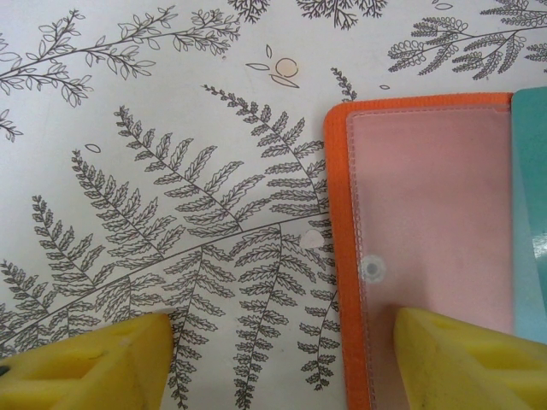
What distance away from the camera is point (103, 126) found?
0.106 meters

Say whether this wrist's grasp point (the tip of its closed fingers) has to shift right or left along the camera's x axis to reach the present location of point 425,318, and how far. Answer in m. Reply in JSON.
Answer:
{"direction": "right", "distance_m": 0.035}

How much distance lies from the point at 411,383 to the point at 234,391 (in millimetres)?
48

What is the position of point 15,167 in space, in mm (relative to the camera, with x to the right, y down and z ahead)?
(-82, -12, 103)

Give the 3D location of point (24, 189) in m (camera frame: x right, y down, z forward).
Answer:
(-0.078, -0.005, 0.102)

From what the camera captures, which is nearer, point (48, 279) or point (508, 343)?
point (508, 343)

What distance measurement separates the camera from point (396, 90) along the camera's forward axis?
4.40 inches

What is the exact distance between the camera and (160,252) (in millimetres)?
100

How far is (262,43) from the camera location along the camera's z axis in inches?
4.46

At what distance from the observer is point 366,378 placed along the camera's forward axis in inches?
3.70

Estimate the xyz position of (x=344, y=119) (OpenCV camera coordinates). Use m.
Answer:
(0.021, -0.027, 0.104)

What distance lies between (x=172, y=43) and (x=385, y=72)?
7.3 cm

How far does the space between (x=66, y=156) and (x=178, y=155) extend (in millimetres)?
35

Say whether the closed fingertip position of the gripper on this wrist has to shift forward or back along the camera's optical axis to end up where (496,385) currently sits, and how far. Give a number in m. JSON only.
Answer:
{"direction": "back", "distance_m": 0.038}

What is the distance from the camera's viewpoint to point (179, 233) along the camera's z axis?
0.332ft

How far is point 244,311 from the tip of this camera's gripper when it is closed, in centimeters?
1.2

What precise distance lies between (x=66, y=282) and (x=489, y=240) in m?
0.130

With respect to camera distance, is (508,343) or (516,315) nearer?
(508,343)

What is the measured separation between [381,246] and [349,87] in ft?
0.176

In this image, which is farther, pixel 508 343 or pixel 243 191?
pixel 243 191

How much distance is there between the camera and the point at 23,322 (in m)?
0.095

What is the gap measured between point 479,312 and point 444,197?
0.036 meters

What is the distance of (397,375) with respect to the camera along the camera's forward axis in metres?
0.095

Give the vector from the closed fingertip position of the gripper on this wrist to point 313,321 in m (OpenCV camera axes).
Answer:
(0.009, 0.000, 0.004)

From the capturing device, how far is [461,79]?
0.371ft
